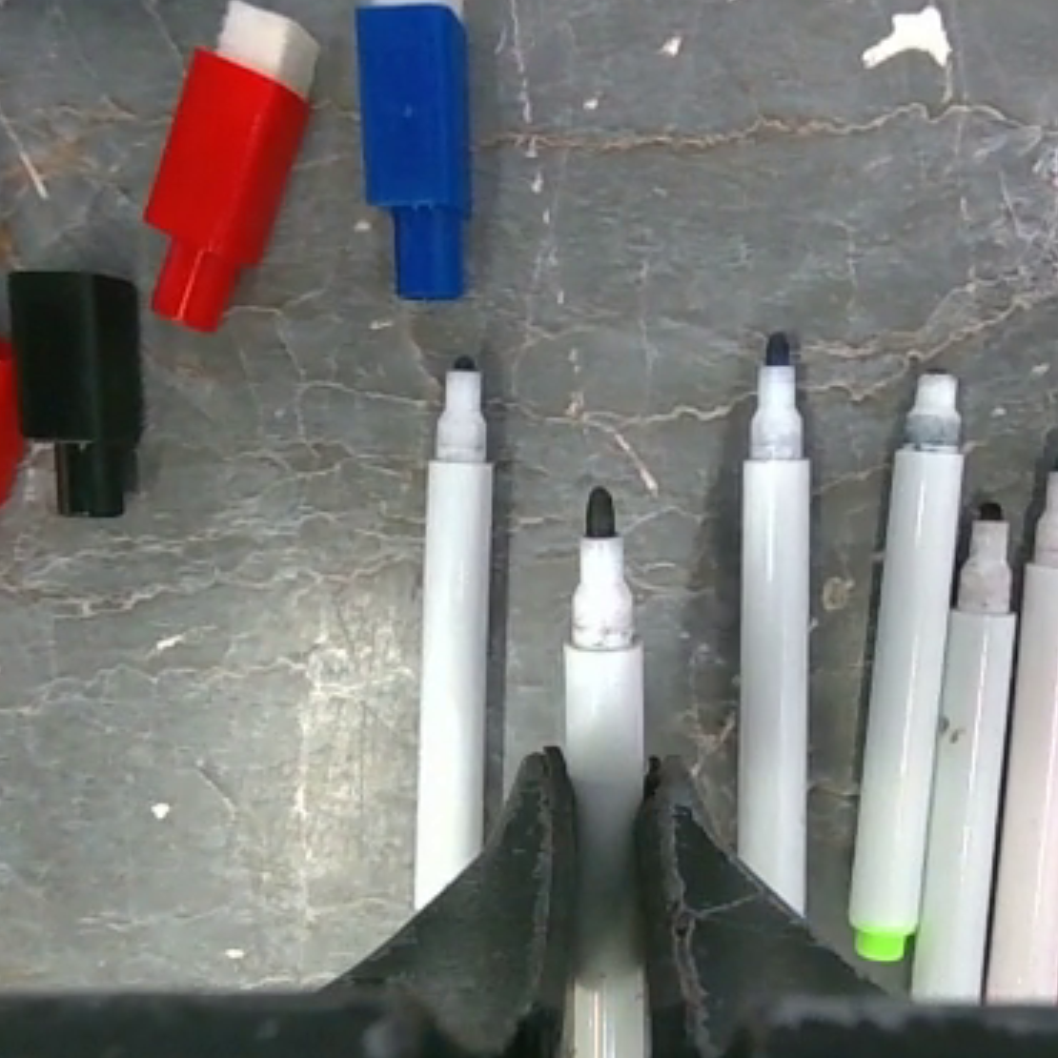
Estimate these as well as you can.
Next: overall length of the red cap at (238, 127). About 3.3 cm
